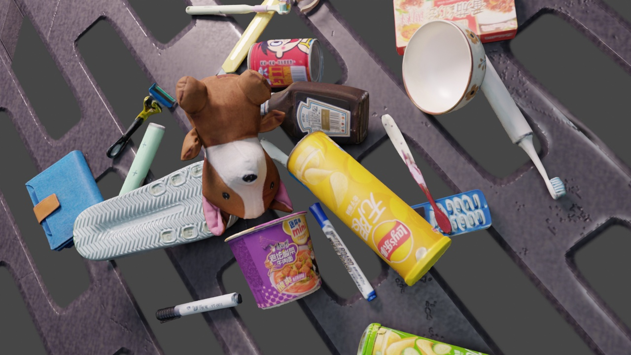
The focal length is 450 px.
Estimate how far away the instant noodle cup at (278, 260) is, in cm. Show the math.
Edges: (224, 240), (306, 212)
Actual span across the view ≈ 10.9 cm
Apparent span = √((306 - 224)² + (240 - 212)²) = 87 px
Depth = focal length × actual span / apparent span = 450 × 10.9 / 87 = 56.4 cm
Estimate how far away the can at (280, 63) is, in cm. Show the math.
Edges: (247, 65), (323, 62)
Actual span across the view ≈ 10.7 cm
Apparent span = √((323 - 247)² + (65 - 62)²) = 76 px
Depth = focal length × actual span / apparent span = 450 × 10.7 / 76 = 63.4 cm
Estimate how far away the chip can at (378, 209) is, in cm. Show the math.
Edges: (300, 140), (432, 265)
Actual span across the view ≈ 22.2 cm
Apparent span = √((432 - 300)² + (265 - 140)²) = 182 px
Depth = focal length × actual span / apparent span = 450 × 22.2 / 182 = 54.9 cm
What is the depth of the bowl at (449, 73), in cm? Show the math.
Edges: (443, 19), (443, 114)
Actual span across the view ≈ 11.8 cm
Apparent span = 114 - 19 = 95 px
Depth = focal length × actual span / apparent span = 450 × 11.8 / 95 = 55.9 cm
